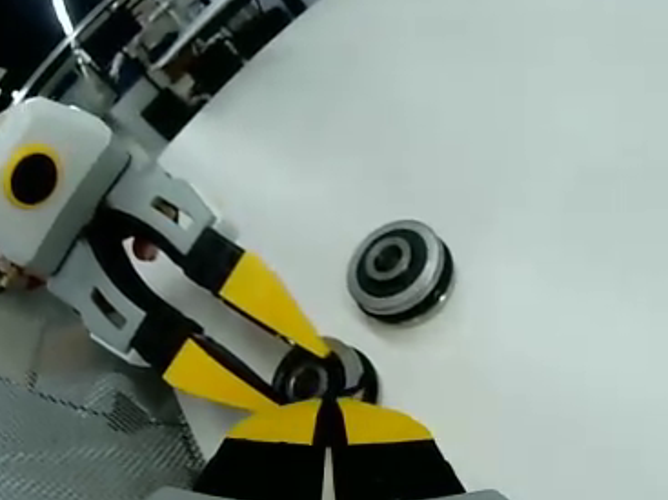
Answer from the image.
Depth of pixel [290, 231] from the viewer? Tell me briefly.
Relative to the camera, pixel [290, 231] sits at a depth of 23.4 cm.
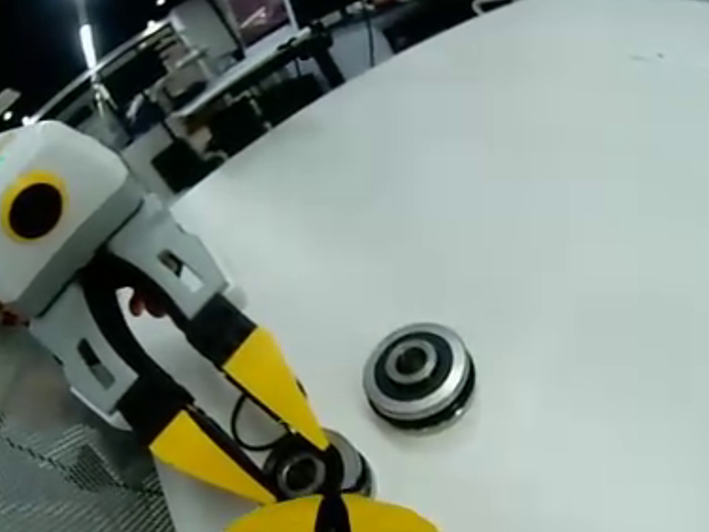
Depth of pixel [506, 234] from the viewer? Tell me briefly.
Relative to the camera, pixel [506, 234] sits at a depth of 20.6 cm.
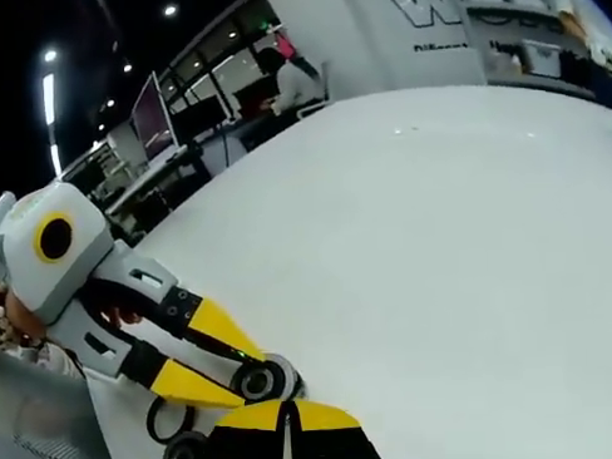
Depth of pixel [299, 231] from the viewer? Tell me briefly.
Relative to the camera, pixel [299, 231] sits at a depth of 27.3 cm.
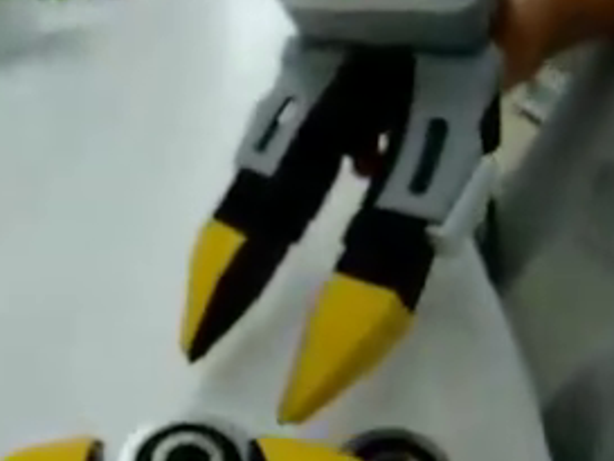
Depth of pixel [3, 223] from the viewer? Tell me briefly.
Relative to the camera, pixel [3, 223] sits at a depth of 23.4 cm.
